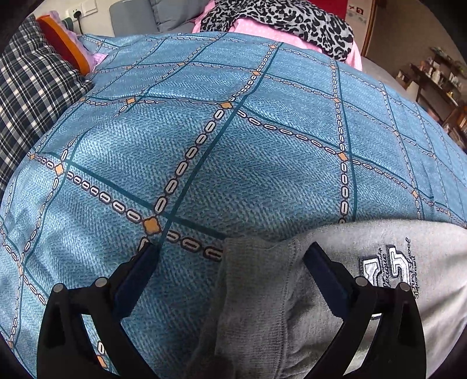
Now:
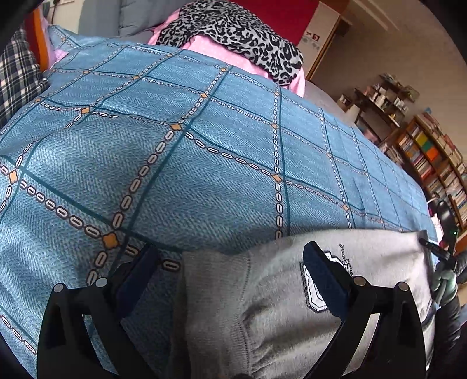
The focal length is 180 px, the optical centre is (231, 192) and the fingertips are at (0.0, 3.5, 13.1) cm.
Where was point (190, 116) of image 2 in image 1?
[242, 93]
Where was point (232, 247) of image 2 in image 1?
[288, 238]
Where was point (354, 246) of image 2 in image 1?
[420, 241]
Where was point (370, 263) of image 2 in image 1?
[435, 263]
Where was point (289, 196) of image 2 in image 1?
[356, 177]
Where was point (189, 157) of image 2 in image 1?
[243, 135]
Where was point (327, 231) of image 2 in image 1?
[392, 221]
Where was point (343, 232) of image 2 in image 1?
[409, 223]
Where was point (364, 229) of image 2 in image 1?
[431, 222]
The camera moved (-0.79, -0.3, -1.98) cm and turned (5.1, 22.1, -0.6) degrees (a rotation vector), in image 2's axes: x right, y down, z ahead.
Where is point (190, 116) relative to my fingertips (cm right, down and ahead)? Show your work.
Match in image 1: (242, 93)
Lens distortion: too large to triangulate
Depth by eye ≈ 21.4 cm
Right of the camera ≈ -5.3 cm
Down from the camera ≈ -9.8 cm
Offset = (right, down, depth) - fingertips = (-5.3, -9.8, 21.4) - (0.0, 3.5, 13.1) = (-5.3, -13.3, 8.3) cm
Would closing now pinch that exact spot? no
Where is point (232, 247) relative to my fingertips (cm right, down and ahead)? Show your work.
Match in image 1: (288, 238)
Lens distortion: too large to triangulate
Depth by eye ≈ 13.6 cm
Right of the camera = (x - centre x) * depth / focal length = (232 - 231) * 13.6 / 180 = 0.1 cm
Down from the camera = (y - centre y) * depth / focal length = (247 - 192) * 13.6 / 180 = 4.2 cm
Offset = (right, down, depth) - fingertips = (0.1, 4.2, 13.6) - (0.0, 3.5, 13.1) = (0.1, 0.7, 0.5) cm
Would closing now pinch that exact spot? yes
